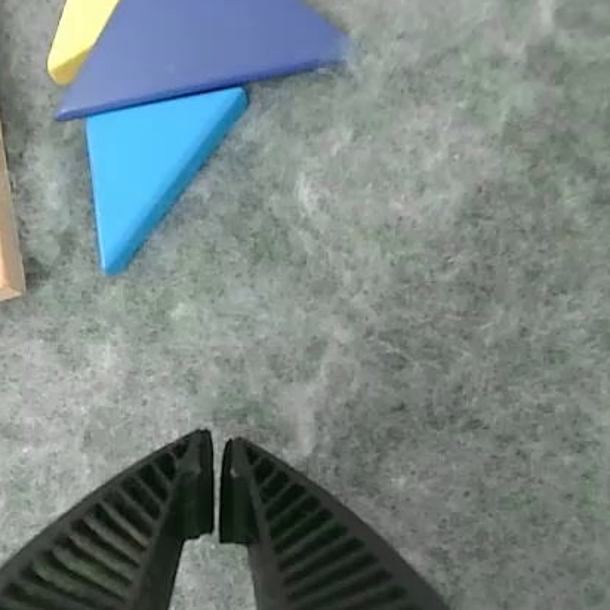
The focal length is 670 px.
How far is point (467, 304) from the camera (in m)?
0.14
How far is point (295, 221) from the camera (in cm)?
14.2
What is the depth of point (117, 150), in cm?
14.5
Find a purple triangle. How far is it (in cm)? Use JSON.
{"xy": [202, 45], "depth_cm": 14.4}
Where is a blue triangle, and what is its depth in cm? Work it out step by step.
Location: (150, 162)
Opposite edges: (90, 116), (184, 188)
Size in pixels = √((184 - 90)² + (188 - 116)²) = 118 px
Actual size ≈ 2.6 cm
Distance from the camera = focal length × actual size / size in pixels = 670 × 2.6 / 118 = 14.8 cm
